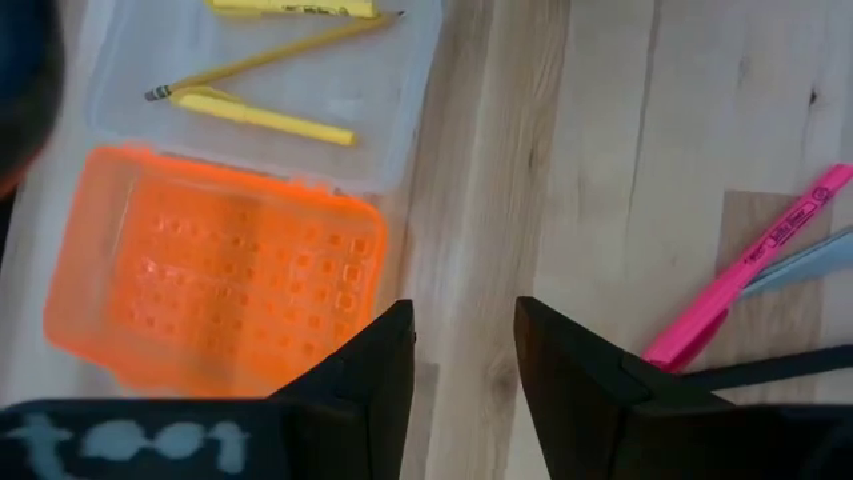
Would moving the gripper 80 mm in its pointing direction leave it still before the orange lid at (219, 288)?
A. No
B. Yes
B
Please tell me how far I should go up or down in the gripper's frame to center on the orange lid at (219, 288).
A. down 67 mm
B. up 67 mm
A
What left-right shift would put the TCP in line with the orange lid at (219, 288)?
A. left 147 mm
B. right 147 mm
A
